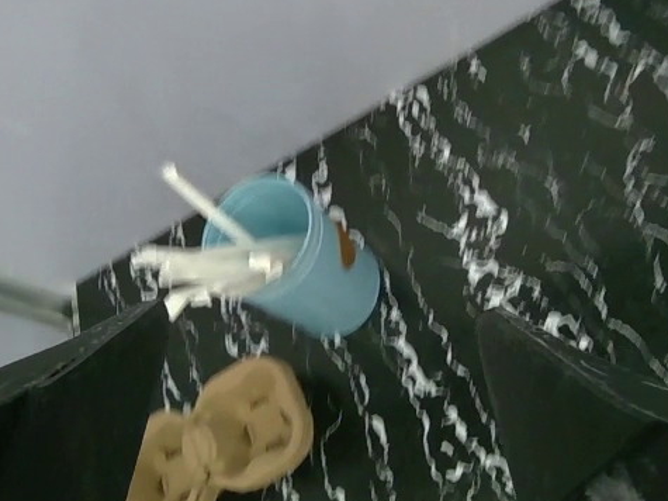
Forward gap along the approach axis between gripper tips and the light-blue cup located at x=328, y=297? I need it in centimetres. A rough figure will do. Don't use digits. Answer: twenty centimetres
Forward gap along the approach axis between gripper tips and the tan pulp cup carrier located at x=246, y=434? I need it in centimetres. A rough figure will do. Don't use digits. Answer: twelve centimetres
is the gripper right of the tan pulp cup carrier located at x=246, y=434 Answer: yes
